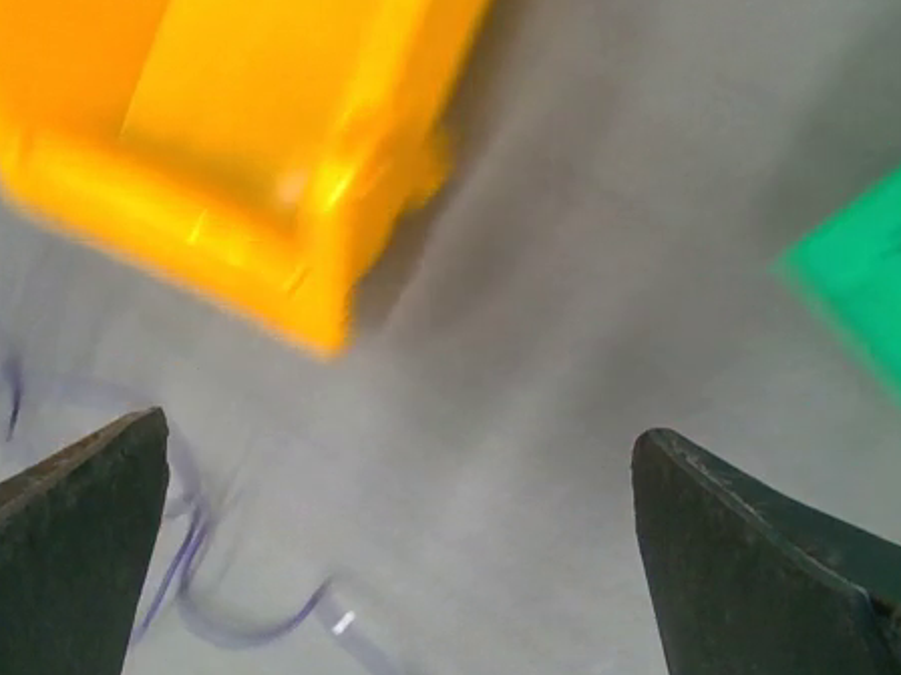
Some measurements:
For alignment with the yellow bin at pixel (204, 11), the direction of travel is left.
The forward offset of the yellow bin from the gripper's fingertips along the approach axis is 174 millimetres.
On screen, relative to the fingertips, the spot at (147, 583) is lower.
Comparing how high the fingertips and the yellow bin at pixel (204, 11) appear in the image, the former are lower.
